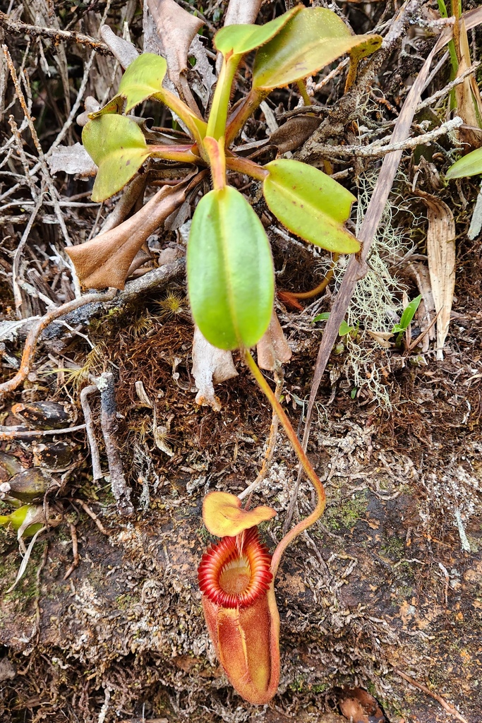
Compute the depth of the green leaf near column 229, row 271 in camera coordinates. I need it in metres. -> approximately 0.304 metres
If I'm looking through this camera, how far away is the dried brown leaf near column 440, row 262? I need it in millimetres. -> approximately 433 millimetres
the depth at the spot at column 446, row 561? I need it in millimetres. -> approximately 409 millimetres
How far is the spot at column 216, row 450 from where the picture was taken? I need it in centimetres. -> approximately 42.6 centimetres
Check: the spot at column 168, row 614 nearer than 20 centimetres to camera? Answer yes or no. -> no
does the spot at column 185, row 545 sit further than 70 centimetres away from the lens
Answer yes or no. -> no
